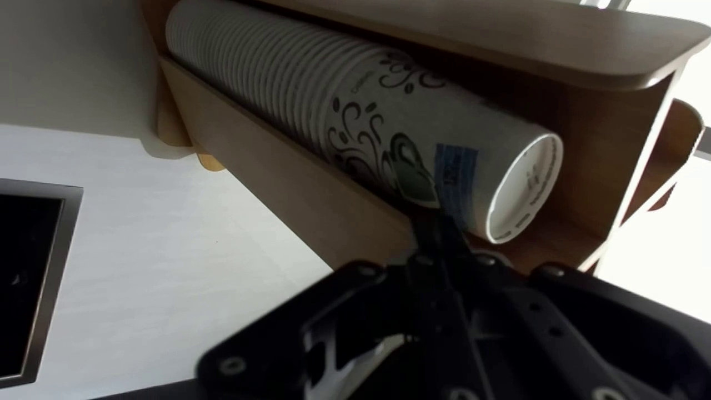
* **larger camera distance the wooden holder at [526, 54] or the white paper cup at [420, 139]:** the white paper cup
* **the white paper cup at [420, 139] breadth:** 62 millimetres
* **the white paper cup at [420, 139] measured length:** 126 millimetres
